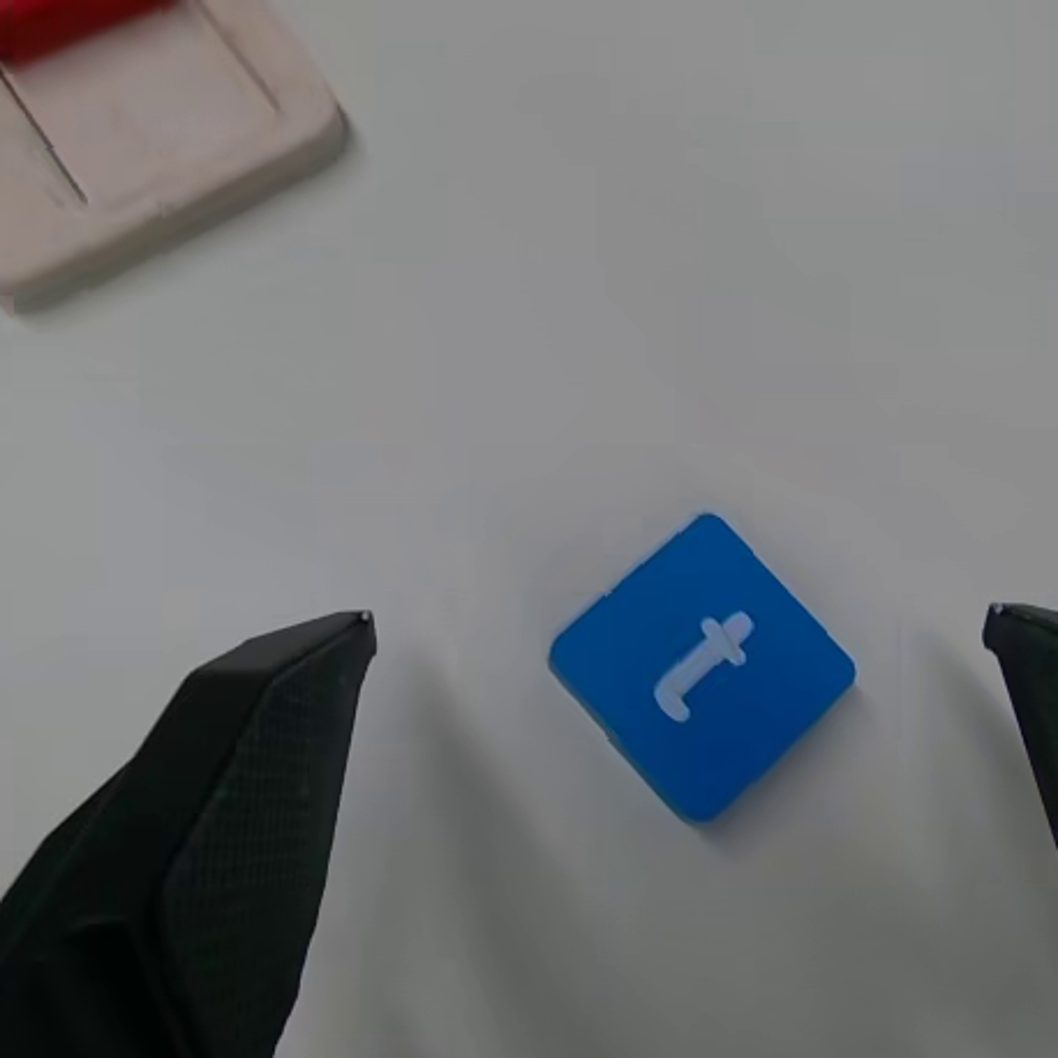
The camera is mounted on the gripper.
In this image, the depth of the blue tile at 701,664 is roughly 12.1 centimeters.
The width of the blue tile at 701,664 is 3.1 centimeters.
